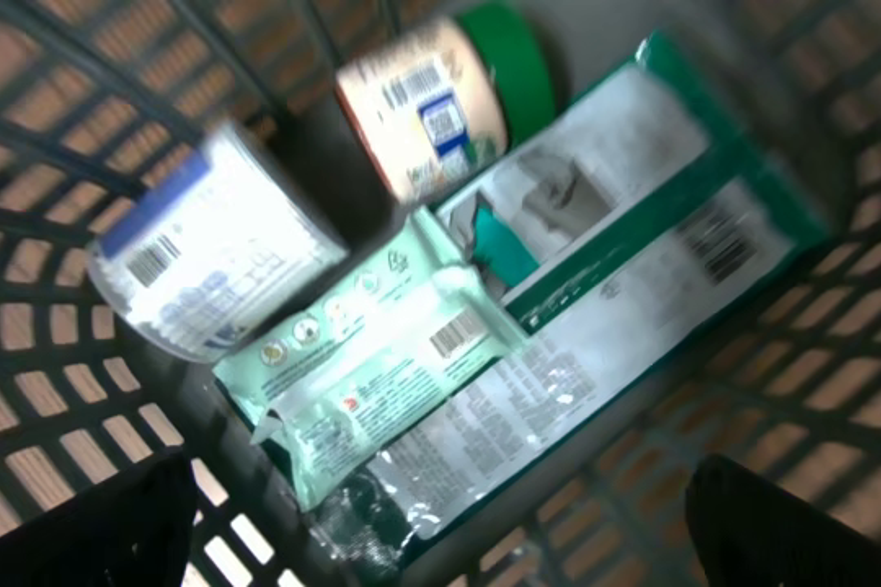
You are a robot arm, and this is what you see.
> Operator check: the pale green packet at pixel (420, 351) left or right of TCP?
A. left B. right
A
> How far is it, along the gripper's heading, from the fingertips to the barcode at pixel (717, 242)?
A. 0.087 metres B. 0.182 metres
B
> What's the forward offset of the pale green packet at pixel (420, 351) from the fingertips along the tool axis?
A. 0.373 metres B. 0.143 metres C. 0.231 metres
B
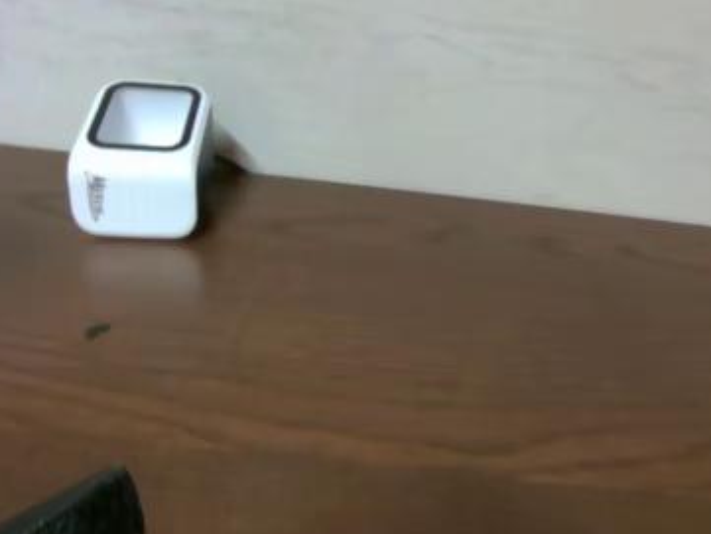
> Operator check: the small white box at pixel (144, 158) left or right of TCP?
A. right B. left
B
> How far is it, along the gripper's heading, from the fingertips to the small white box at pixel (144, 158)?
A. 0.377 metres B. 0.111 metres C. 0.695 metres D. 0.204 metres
A
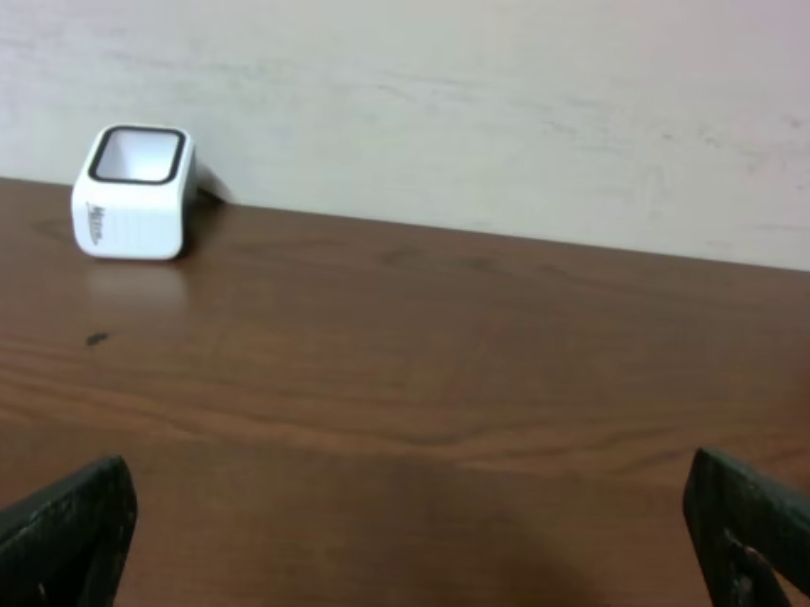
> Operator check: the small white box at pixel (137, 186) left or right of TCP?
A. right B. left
B
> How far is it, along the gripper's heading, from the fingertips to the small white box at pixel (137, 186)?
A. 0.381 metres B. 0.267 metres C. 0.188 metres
A
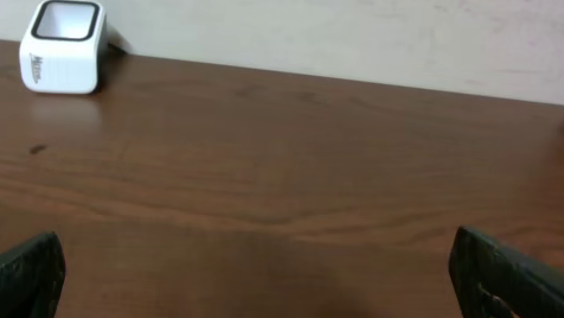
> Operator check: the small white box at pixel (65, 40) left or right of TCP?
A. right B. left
B
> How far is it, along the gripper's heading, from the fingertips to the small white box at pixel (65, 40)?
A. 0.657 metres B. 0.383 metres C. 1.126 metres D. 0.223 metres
B
